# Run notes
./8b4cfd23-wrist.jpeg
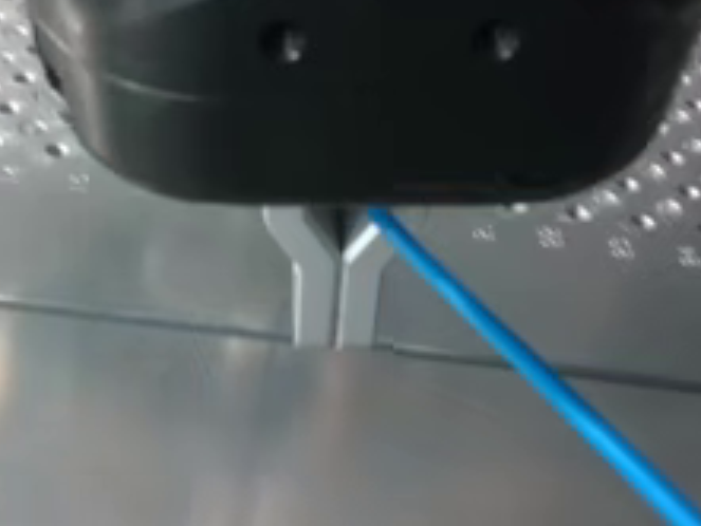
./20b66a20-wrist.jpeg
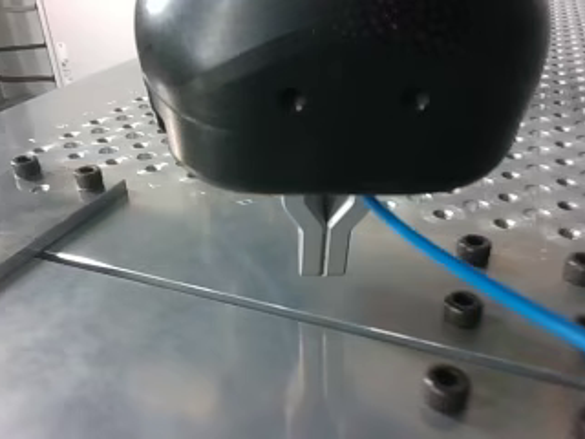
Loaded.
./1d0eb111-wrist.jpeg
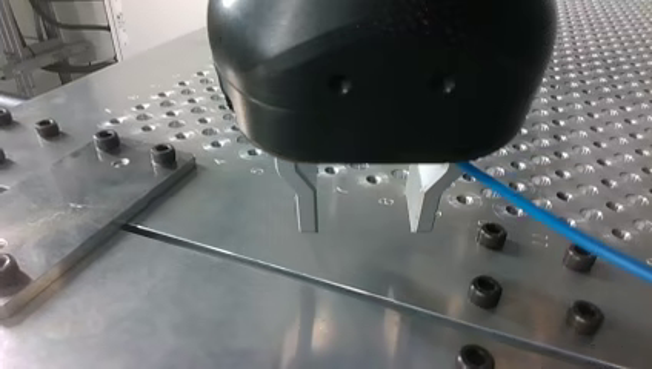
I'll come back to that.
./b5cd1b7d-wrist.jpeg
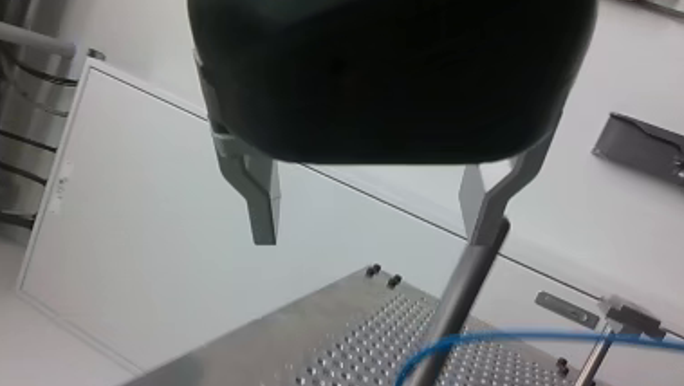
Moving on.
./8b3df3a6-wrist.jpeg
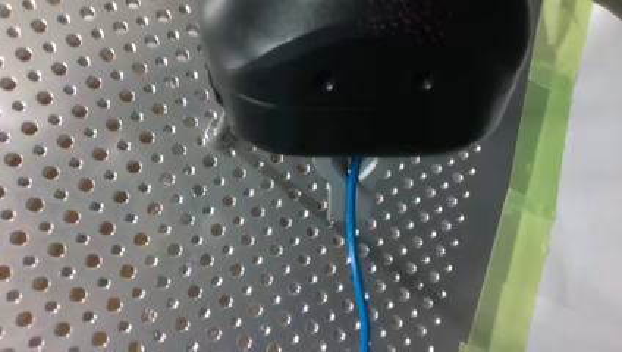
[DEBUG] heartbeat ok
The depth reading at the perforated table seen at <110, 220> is 0.264 m.
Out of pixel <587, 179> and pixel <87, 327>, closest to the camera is pixel <87, 327>.
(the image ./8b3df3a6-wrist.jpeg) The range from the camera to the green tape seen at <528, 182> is 0.371 m.
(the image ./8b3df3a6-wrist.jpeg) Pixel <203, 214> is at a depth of 0.282 m.
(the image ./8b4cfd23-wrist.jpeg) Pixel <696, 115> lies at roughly 0.367 m from the camera.
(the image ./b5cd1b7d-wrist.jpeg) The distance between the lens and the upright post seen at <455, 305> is 0.208 m.
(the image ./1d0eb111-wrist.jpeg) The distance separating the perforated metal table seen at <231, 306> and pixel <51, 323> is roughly 0.051 m.
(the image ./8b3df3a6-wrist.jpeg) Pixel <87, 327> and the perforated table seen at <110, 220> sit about 0.061 m from each other.
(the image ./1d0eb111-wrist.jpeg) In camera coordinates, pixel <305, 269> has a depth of 0.158 m.
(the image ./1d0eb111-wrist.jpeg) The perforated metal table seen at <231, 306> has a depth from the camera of 0.144 m.
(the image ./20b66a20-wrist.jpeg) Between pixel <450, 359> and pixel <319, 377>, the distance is 0.032 m.
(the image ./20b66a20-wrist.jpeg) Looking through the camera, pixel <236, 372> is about 0.130 m away.
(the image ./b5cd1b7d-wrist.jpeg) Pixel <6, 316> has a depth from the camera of 1.421 m.
